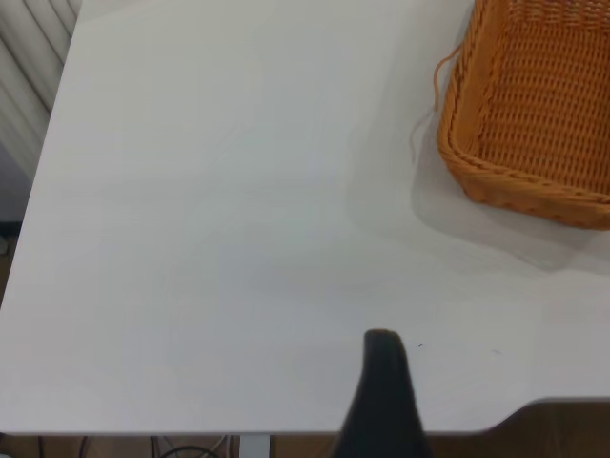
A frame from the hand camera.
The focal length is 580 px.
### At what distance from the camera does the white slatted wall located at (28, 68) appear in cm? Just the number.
67.6

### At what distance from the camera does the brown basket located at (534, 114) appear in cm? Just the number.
56.3

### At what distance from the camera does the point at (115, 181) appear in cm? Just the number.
56.2

